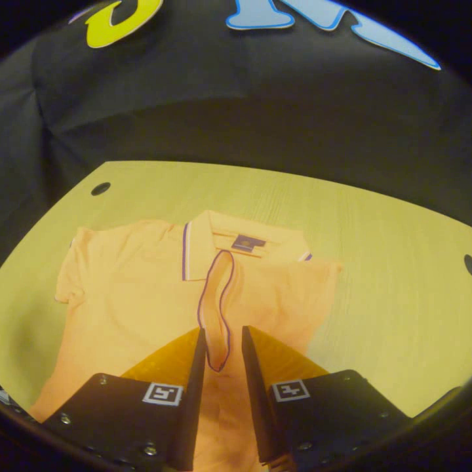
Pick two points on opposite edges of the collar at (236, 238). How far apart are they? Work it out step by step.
Real size ≈ 14.5 cm
Edge pixels: (182, 249), (288, 229)
Apparent size = √((288 − 182)² + (249 − 229)²) = 108 px
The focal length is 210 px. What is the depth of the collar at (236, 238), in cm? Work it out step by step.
Depth = focal length × real size / apparent size = 210 × 14.5 / 108 = 28.2 cm
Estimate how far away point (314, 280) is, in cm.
20.2
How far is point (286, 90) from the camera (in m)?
0.239
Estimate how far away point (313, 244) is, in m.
0.266
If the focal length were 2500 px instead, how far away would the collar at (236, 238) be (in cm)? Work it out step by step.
Depth = focal length × real size / apparent size = 2500 × 14.5 / 108 = 335.6 cm
